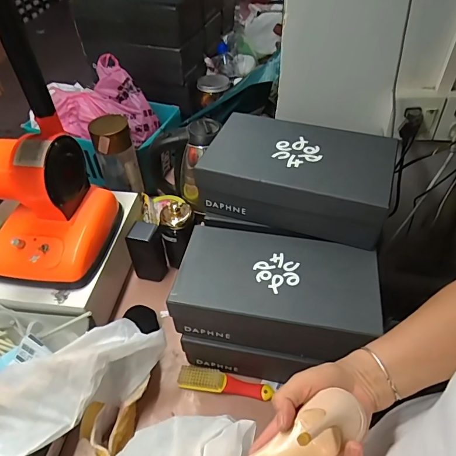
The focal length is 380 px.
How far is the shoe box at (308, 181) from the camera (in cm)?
64.2
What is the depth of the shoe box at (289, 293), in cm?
59.1
